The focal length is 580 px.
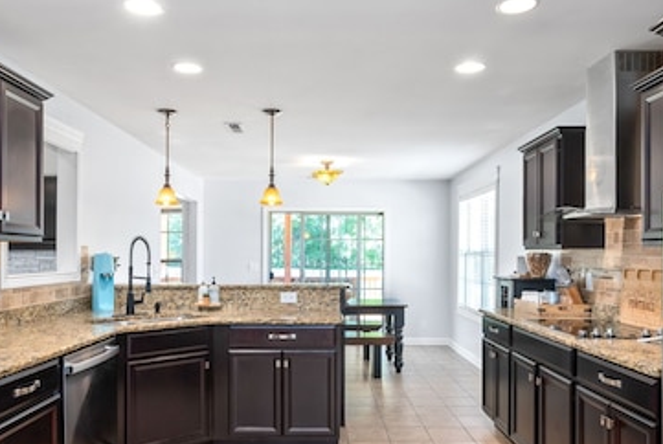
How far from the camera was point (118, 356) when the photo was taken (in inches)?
130

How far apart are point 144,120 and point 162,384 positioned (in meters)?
2.36

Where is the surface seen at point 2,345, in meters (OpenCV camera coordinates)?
(-1.56, 0.59, 2.71)

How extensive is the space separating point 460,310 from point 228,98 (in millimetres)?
4933

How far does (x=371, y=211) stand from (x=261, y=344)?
5152 mm

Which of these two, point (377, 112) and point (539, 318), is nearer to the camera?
point (539, 318)

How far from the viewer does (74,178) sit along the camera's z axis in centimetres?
419

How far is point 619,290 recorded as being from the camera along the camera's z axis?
3.81 metres

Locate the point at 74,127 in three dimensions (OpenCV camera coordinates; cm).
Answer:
(-187, -68, 424)

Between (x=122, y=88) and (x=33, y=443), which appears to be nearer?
(x=33, y=443)

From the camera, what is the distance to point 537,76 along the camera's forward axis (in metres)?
3.78

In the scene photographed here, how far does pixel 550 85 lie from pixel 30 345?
3.51m

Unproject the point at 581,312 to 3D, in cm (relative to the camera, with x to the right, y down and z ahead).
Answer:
(175, 64, 404)

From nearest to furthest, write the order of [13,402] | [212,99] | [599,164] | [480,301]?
[13,402]
[599,164]
[212,99]
[480,301]

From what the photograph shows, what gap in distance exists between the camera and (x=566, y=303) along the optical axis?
4.13m

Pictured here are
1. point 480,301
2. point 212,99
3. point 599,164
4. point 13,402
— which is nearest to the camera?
point 13,402

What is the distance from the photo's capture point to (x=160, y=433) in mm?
3474

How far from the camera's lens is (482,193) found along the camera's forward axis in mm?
7057

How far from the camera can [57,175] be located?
415 cm

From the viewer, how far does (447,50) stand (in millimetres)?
3285

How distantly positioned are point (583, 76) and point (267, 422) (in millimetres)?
3034

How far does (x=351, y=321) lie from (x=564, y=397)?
411 centimetres

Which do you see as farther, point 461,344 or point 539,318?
point 461,344
